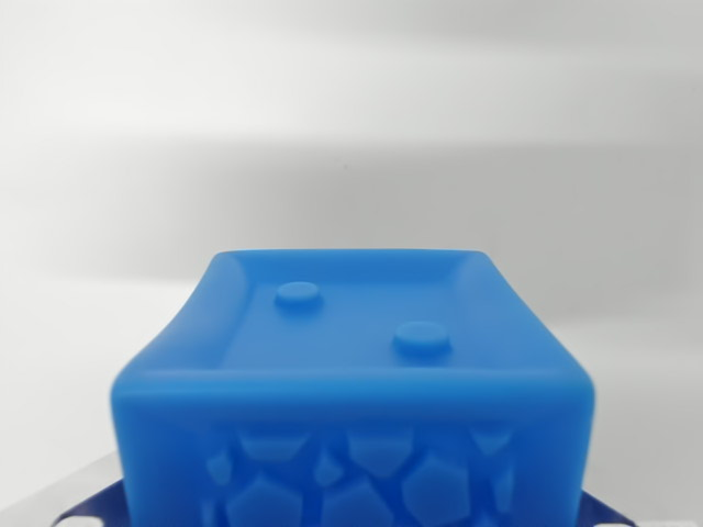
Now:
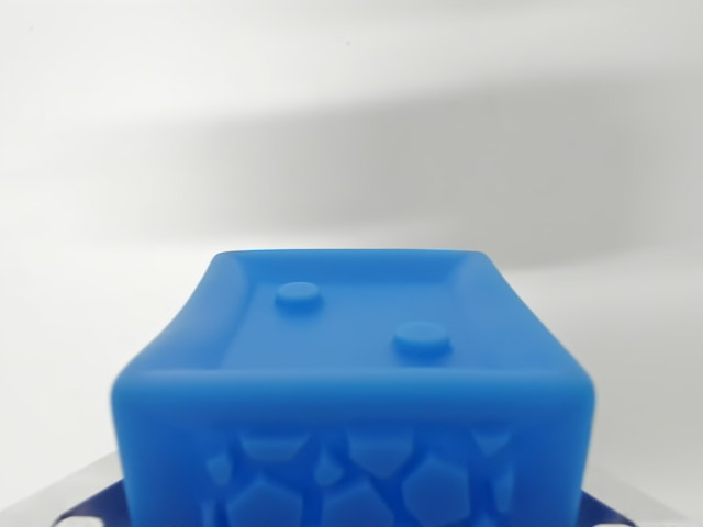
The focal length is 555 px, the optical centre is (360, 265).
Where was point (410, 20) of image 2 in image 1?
[419, 152]
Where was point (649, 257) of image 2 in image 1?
[637, 435]
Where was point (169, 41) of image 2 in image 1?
[143, 129]
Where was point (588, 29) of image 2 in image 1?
[612, 193]
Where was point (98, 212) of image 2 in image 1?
[32, 299]
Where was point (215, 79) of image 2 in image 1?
[190, 179]
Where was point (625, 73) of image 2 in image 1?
[644, 245]
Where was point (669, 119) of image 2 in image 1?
[683, 299]
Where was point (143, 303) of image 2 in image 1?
[71, 402]
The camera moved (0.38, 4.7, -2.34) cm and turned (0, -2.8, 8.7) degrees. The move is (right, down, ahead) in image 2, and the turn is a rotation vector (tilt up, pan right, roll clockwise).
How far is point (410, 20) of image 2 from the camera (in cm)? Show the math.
Same point in image 1: (419, 152)
Lens distortion: small
Without the rotation = (419, 152) rotated by (0, 2.8, -8.7) degrees = (429, 142)
Parallax in y = 142 - 20 = 122 px
Pixels from centre = 142 - 265 = -123 px
Depth = (focal length * move down - pixels from centre * move ahead) / parallax = (555 * 4.7 - (-123) * (-2.34)) / 122 = (2608.5 - 287.82) / 122 = 2320.68 / 122 = 19.0 cm
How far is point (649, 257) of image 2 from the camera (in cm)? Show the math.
Same point in image 1: (637, 435)
Lens distortion: small
Without the rotation = (637, 435) rotated by (0, 2.8, -8.7) degrees = (695, 393)
Parallax in y = 393 - 257 = 136 px
Pixels from centre = 393 - 265 = 128 px
Depth = (focal length * move down - pixels from centre * move ahead) / parallax = (555 * 4.7 - 128 * (-2.34)) / 136 = (2608.5 - (-299.52)) / 136 = 2908.02 / 136 = 21.4 cm
